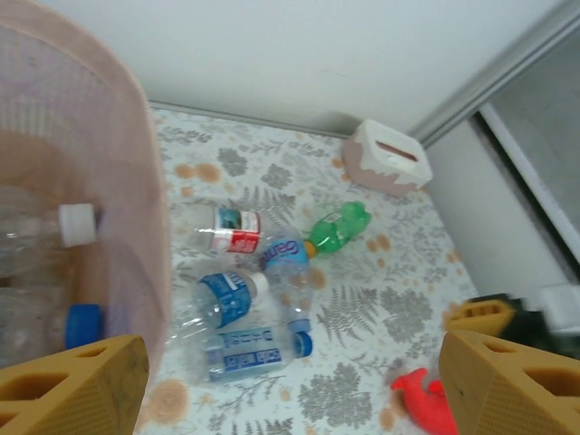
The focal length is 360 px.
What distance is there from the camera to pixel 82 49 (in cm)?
21.0

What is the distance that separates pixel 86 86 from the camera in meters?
0.23

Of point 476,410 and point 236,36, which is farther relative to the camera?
point 236,36

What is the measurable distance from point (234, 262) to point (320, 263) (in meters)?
0.17

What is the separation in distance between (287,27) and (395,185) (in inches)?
15.87

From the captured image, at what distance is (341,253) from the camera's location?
66.3 cm

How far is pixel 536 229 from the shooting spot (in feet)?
2.80

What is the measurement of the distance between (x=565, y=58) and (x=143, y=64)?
0.89m

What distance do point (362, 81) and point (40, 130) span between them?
67.5 cm

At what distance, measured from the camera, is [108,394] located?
0.08m

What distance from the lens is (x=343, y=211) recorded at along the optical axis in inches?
25.14

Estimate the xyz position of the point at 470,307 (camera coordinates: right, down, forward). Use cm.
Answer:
(18.7, 9.1, 35.8)

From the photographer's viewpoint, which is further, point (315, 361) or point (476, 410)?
point (315, 361)

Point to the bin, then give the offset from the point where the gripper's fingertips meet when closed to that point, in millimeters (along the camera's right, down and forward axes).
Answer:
[109, 136], offset (-114, -87, 132)

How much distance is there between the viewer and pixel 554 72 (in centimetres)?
80.6

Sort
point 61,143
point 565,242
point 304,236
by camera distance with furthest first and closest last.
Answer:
point 565,242 → point 304,236 → point 61,143

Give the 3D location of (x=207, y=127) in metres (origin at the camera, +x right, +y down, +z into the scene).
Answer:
(-0.141, -0.163, 0.643)

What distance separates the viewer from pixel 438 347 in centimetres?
67.7
